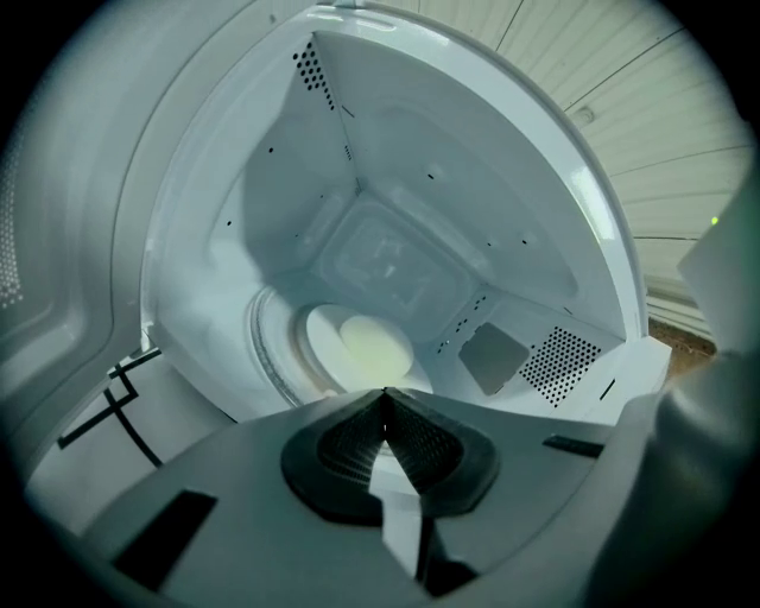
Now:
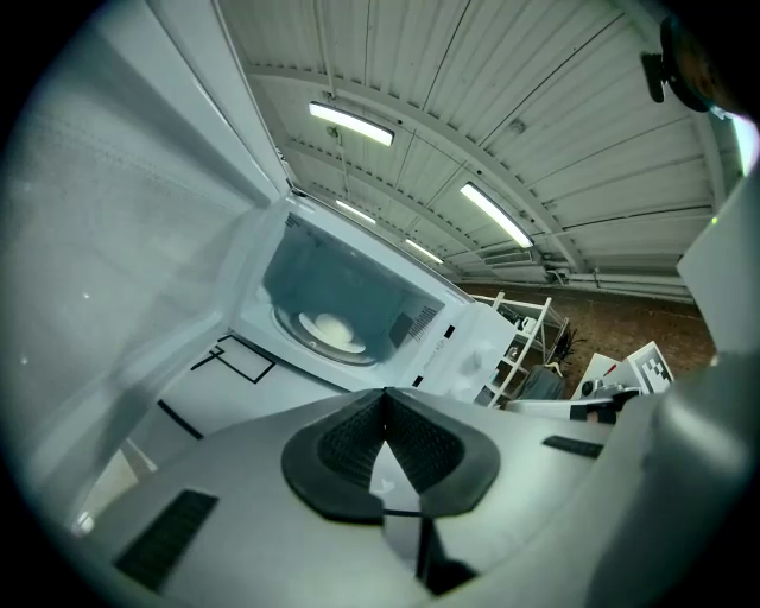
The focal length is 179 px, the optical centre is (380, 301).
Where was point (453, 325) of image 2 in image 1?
[616, 381]
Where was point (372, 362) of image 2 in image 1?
hidden
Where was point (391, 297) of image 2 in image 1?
[463, 292]
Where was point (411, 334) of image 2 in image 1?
[528, 378]
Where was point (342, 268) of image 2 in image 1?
[394, 236]
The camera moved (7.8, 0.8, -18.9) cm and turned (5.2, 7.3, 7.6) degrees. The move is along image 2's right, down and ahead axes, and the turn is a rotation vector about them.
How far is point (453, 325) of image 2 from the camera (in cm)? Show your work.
Match in image 1: (616, 381)
Lens distortion: too large to triangulate
Depth ≈ 28.4 cm
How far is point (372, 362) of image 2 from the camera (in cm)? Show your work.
Match in image 1: hidden, so can't triangulate
Depth ≈ 34.3 cm
